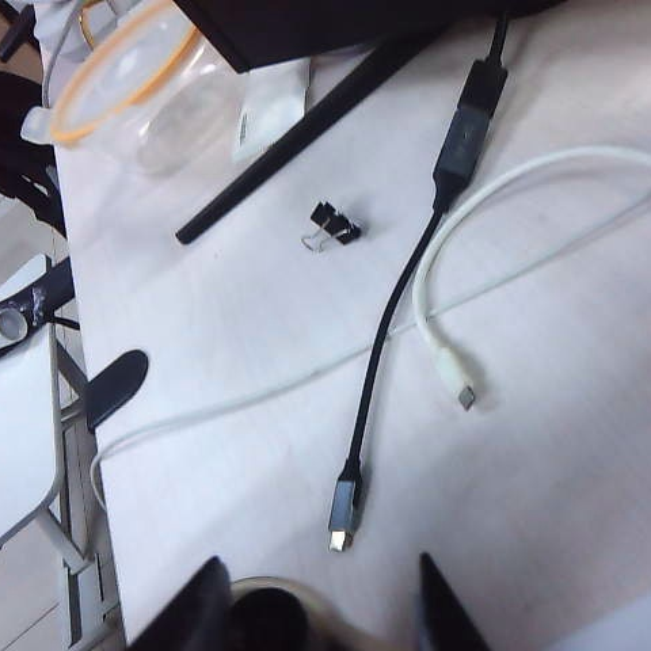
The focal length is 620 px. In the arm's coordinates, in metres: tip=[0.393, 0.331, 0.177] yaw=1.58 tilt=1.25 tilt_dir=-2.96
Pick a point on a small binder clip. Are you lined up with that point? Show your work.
Small binder clip: at (331, 225)
Where the gripper would land if it went straight down: below the image
Error right in the image ~ -0.086 m
Error up in the image ~ 0.222 m
Image right, in the arm's axes = (cos(yaw), sin(yaw)) = (cos(1.58), sin(1.58)) = (-0.009, 1.000)
Image up, in the arm's axes = (-sin(yaw), cos(yaw)) = (-1.000, -0.009)
Move = error right * image right + error up * image up = -0.086 * (-0.009, 1.000) + 0.222 * (-1.000, -0.009) = (-0.221, -0.088) m
Target = tip + move = (0.393, 0.331) + (-0.221, -0.088) = (0.172, 0.243) m
Distance to move = sqrt((-0.221)**2 + (-0.088)**2) = 0.238 m
Lined up (within 0.02 m)? 0.238 >= 0.02, so no
